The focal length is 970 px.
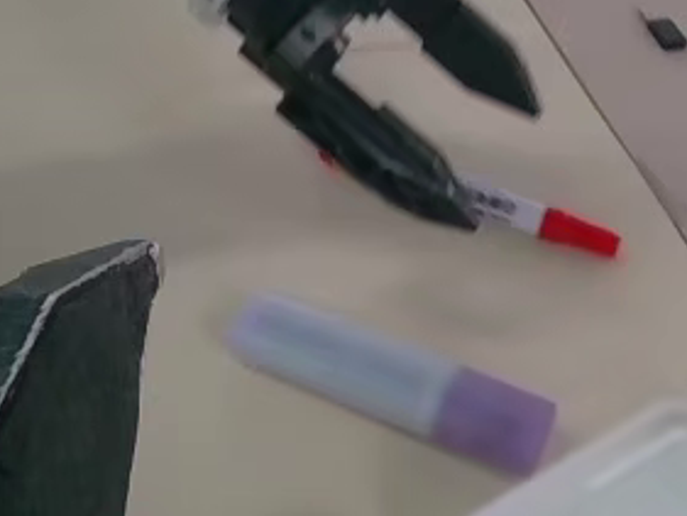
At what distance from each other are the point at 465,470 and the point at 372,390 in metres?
0.038

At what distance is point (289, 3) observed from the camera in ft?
1.010

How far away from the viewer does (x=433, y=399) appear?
1.007ft

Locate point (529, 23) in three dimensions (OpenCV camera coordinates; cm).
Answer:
(9.5, -12.0, 48.0)

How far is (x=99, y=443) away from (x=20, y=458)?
0.61 inches

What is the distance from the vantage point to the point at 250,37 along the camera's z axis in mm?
316

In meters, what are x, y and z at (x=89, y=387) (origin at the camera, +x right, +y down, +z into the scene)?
(-0.021, 0.011, 0.083)

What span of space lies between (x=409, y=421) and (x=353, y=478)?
0.080ft

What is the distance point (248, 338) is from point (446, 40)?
5.00 inches

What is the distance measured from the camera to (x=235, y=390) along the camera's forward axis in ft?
1.063

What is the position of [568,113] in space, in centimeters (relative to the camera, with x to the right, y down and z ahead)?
(10.3, -6.6, 43.1)

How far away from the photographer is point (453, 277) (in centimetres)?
36.0

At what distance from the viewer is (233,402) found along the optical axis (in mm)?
321

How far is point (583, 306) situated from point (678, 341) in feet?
0.118

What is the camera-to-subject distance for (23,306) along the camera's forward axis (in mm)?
77

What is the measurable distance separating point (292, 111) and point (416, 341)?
3.56 inches

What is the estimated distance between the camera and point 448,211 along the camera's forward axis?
1.135 ft

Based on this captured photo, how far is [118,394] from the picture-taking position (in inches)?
3.58
